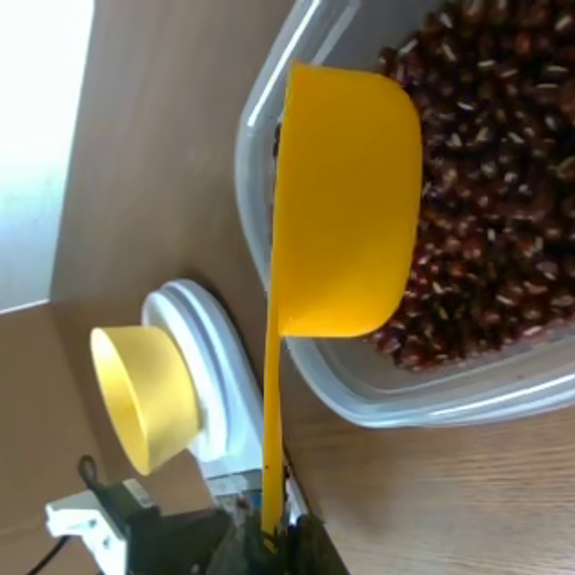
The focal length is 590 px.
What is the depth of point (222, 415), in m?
0.42
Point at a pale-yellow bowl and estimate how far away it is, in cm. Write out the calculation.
Position in the image: (141, 370)
Edges: (126, 328), (170, 457)
Size in pixels = √((170 − 126)² + (457 − 328)²) = 136 px
Physical size ≈ 10.0 cm
Depth = focal length × physical size / size in pixels = 590 × 10.0 / 136 = 43.4 cm
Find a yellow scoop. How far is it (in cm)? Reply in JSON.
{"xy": [352, 133], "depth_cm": 11.2}
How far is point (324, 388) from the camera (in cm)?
20.4
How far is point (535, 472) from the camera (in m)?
0.23
